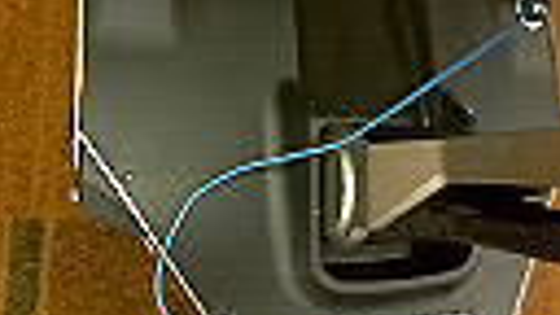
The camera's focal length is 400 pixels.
Does the gap between the lens and the spot at pixel column 24, row 159 exceed 0.28 m? Reply YES or NO.
=> YES
How far is the spot at pixel column 422, row 72 from where the picture was taken?
=> Its depth is about 0.524 m.
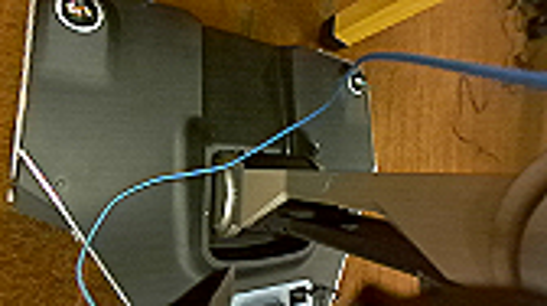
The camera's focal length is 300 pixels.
Does the gap between the lens and the spot at pixel column 450, row 245 exceed 0.08 m? Reply YES or NO.
=> YES
How far is the spot at pixel column 249, row 24 from where the picture was taken?
=> Its depth is about 0.861 m.
